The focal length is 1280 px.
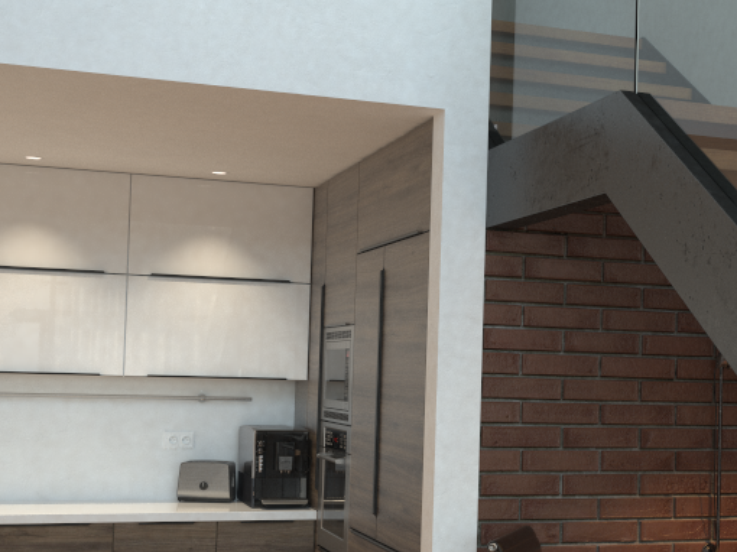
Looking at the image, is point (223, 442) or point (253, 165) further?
point (223, 442)

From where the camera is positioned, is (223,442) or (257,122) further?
(223,442)

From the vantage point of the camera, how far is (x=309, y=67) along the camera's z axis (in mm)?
4258

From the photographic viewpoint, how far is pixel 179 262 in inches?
244

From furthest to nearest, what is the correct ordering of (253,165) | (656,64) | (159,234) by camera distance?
1. (159,234)
2. (253,165)
3. (656,64)

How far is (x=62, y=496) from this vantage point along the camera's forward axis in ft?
20.7

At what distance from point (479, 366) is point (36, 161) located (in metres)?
2.56

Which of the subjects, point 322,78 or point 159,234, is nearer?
point 322,78

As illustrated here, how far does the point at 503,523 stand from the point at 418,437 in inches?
16.9

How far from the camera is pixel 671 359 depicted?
453 centimetres

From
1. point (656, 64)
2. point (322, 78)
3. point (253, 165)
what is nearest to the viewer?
point (656, 64)

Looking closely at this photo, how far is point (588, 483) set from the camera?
4.41 metres

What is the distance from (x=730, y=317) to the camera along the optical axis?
2.76 metres

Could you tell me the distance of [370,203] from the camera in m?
5.29

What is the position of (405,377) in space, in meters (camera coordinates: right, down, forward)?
(0.14, 0.37, 4.67)

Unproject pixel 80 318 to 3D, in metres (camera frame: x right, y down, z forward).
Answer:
(-1.31, 0.20, 6.06)

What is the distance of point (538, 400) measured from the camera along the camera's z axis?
4397 mm

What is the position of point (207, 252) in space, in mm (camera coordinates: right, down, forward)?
(-758, -111, 6226)

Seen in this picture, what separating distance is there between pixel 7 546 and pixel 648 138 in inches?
144

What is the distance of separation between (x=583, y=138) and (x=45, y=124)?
7.57 ft

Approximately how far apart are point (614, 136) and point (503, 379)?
1.22 meters

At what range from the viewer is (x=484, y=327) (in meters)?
4.36

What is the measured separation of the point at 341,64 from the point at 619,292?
4.09 feet
